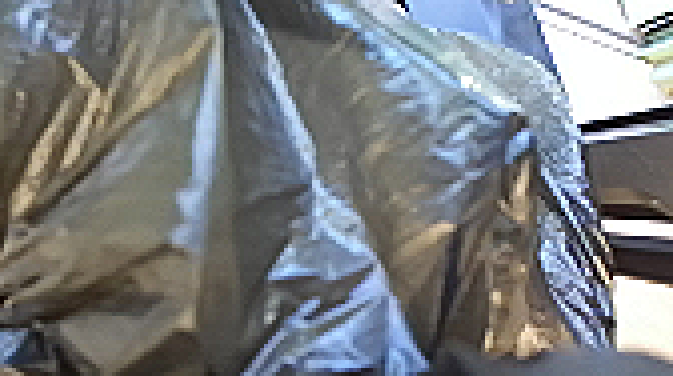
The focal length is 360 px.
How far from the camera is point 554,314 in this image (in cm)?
13.5

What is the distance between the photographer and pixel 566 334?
134 mm

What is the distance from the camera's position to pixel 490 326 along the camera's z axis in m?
0.13

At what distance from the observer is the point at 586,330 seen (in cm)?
13.6

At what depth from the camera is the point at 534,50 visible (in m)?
0.64

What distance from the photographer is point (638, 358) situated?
0.196 feet

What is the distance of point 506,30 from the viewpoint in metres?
0.62

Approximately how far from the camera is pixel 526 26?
618 millimetres
